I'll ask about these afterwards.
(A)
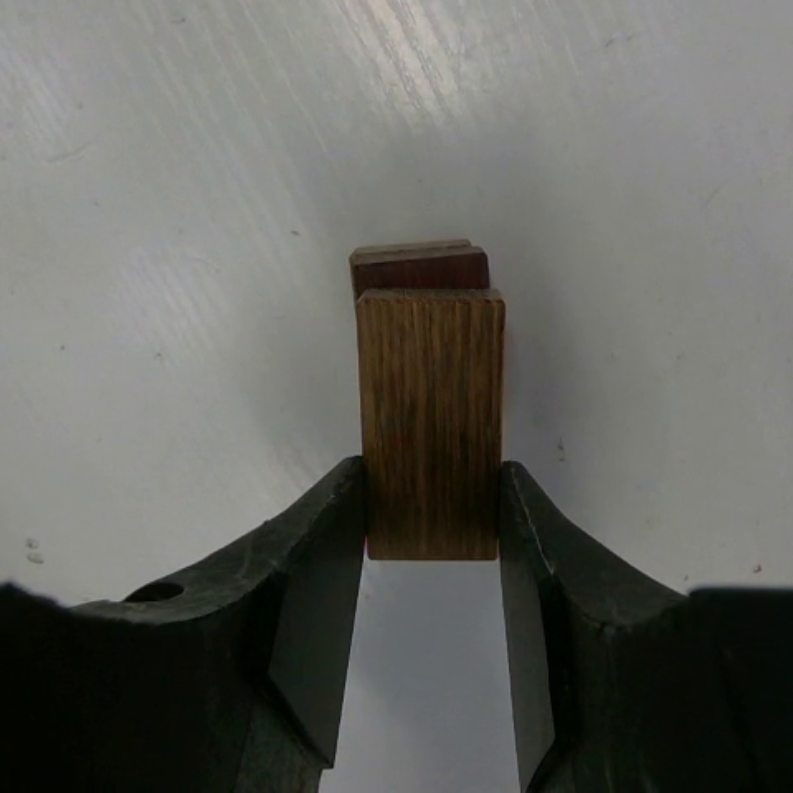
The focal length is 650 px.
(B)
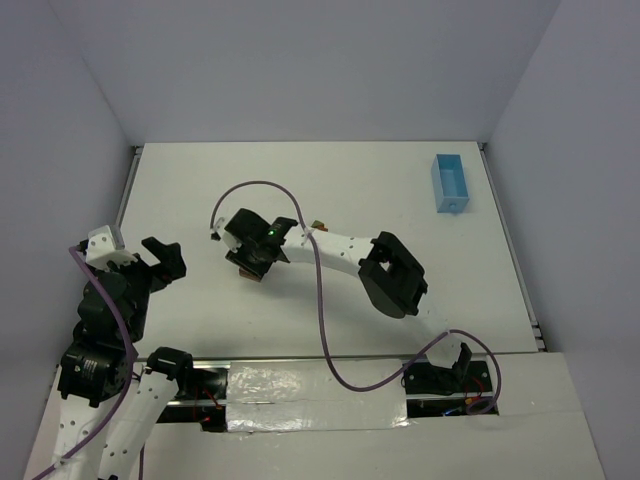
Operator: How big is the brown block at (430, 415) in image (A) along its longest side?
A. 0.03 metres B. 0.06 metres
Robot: B
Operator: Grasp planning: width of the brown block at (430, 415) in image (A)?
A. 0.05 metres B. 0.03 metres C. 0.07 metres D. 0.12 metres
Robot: B
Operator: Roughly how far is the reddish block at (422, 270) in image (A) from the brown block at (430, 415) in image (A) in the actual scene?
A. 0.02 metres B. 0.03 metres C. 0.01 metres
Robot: B
